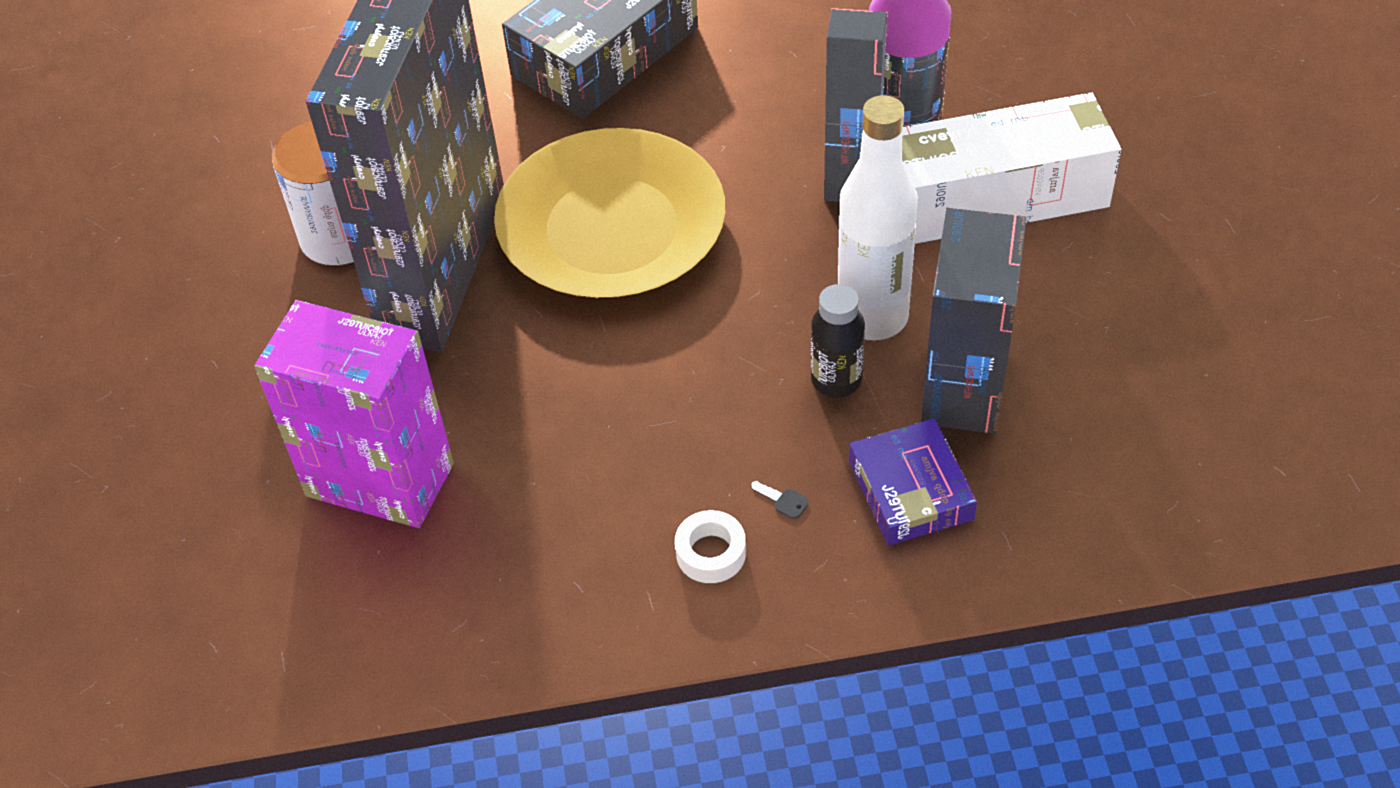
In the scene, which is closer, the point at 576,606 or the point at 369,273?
the point at 576,606

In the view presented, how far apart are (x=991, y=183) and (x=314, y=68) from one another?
2.184 ft

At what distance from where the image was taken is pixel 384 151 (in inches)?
50.20

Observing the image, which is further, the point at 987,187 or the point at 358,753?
the point at 987,187

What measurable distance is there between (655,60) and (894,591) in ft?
2.03

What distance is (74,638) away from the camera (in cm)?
130.7

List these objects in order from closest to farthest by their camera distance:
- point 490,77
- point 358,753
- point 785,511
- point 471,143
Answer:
point 358,753 → point 785,511 → point 471,143 → point 490,77

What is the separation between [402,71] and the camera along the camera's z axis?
1.27 metres

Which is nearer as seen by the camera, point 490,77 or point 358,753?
point 358,753

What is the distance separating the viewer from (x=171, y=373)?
1.46 m

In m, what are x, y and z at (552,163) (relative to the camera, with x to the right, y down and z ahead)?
(-0.132, -0.206, 1.565)

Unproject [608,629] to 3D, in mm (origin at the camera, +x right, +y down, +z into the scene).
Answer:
(-68, 174, 1292)

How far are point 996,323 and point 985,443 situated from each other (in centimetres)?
13.6

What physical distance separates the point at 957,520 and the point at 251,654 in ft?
1.76

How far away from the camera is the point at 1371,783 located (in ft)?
6.98

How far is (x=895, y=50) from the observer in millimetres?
1473

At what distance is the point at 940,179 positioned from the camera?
1.46 metres

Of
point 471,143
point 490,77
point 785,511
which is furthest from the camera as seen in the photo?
point 490,77

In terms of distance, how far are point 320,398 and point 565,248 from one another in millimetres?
338

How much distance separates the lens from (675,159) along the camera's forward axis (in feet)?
5.12

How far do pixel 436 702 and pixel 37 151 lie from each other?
0.72 metres

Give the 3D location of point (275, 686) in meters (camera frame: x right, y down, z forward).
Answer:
(-0.310, 0.213, 1.275)

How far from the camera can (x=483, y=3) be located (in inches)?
68.07
